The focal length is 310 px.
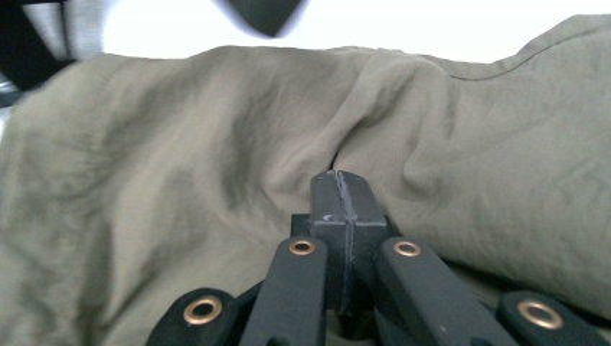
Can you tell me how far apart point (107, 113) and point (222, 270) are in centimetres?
9.3

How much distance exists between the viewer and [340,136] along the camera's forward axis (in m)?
0.142

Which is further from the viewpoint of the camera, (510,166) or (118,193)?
(118,193)

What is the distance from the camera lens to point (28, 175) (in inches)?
5.30

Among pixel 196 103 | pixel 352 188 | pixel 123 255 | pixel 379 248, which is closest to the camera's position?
pixel 379 248

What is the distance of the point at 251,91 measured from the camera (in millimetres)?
153

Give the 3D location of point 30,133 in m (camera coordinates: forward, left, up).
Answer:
(0.138, 0.122, 0.018)

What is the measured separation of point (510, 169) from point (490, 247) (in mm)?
30

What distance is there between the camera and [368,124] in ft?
0.477

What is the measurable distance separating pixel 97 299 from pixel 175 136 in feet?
0.245

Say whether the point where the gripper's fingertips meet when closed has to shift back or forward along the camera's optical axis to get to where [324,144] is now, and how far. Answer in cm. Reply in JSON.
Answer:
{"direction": "forward", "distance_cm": 3.0}

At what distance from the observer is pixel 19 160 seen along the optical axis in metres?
0.134

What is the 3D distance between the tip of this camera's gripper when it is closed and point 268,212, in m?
0.037

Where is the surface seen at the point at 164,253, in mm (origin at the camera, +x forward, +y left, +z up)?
(121, 54, -31)

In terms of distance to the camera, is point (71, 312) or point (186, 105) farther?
point (186, 105)

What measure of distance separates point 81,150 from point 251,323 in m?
0.135

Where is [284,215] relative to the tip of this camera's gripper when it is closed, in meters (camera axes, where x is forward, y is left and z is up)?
(0.024, 0.018, -0.012)

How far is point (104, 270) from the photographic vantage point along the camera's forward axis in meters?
0.125

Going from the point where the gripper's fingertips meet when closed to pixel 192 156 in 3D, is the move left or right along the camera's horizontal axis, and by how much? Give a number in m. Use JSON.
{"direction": "left", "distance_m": 0.058}

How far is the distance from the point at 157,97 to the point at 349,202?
0.382 feet

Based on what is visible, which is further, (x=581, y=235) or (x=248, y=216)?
(x=248, y=216)

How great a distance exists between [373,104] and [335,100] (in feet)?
0.090

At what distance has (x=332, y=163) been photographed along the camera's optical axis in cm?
14.6

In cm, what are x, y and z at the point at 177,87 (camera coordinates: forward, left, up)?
(15.6, 6.4, 4.3)

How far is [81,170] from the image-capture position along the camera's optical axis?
0.142 m

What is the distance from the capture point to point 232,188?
5.50 inches

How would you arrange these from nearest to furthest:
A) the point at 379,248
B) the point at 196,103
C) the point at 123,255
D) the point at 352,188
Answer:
the point at 379,248 < the point at 352,188 < the point at 123,255 < the point at 196,103
